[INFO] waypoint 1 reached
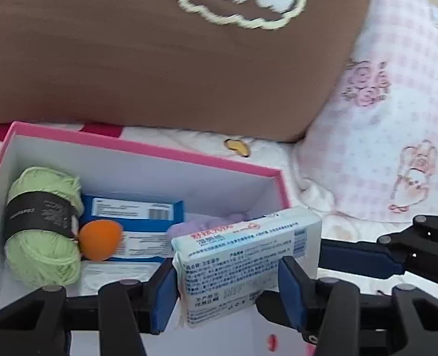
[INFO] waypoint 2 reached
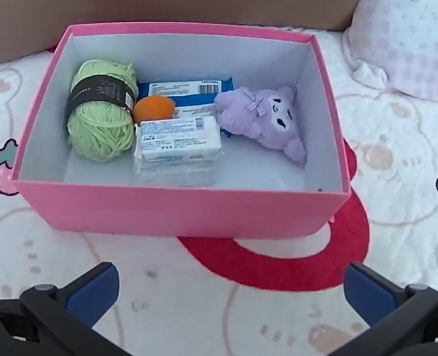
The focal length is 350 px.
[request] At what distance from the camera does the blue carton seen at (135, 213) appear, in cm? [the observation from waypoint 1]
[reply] 37.6 cm
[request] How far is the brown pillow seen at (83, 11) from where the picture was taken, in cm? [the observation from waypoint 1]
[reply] 33.6 cm
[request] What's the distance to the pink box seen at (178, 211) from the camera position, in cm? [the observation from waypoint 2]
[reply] 29.9 cm
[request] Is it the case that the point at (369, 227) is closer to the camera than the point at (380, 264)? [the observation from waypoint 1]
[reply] no
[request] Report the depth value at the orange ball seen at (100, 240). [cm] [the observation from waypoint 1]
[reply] 32.2 cm
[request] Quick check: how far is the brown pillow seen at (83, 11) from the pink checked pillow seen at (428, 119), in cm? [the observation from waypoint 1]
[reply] 53.6 cm
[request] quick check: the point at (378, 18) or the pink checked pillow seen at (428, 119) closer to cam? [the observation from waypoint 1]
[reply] the point at (378, 18)
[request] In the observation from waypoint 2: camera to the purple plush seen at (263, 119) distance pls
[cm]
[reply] 38.6 cm
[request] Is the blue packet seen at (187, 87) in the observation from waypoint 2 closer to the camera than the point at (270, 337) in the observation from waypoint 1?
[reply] no
